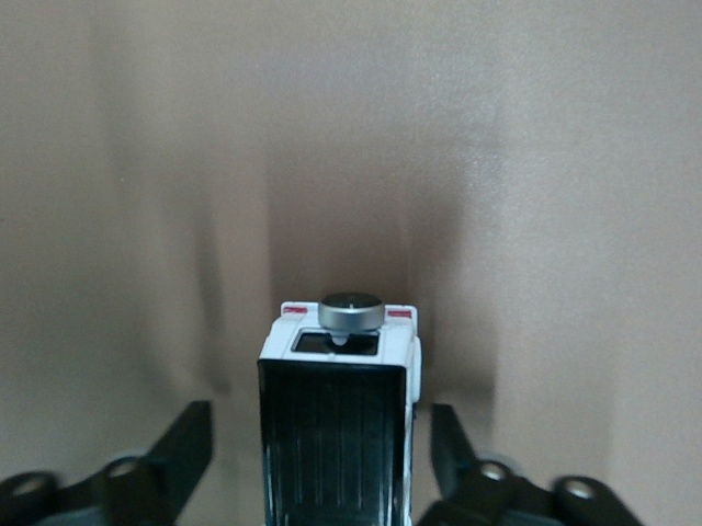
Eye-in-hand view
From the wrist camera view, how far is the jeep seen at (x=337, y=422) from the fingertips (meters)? Approximately 0.043 m.
